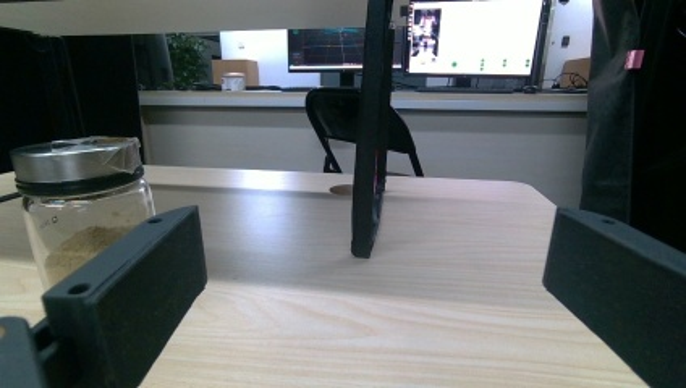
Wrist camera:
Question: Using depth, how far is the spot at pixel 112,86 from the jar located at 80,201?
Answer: 5.1 ft

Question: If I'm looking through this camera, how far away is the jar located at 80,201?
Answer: 0.6 ft

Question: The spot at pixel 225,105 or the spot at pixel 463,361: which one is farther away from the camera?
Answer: the spot at pixel 225,105

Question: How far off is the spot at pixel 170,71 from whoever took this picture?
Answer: 7.0 ft

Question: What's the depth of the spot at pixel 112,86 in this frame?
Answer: 4.7 ft

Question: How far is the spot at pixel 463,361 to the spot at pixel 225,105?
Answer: 5.5 ft

